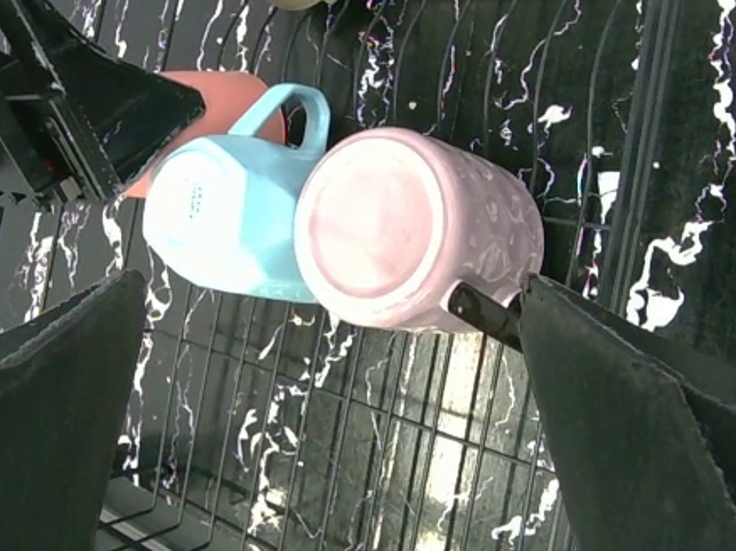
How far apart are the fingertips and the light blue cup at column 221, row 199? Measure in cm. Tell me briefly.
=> Approximately 14.4 cm.
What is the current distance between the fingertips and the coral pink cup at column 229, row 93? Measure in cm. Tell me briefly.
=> Close to 23.4 cm.
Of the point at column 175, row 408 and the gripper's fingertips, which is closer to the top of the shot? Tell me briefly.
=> The gripper's fingertips are nearer the top of the shot than the point at column 175, row 408.
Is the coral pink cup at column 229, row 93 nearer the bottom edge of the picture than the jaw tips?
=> No.
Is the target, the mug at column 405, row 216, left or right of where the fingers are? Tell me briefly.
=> Right for the mug at column 405, row 216.
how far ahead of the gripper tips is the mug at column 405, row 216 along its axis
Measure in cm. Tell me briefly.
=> 8.3 cm along the approach axis.
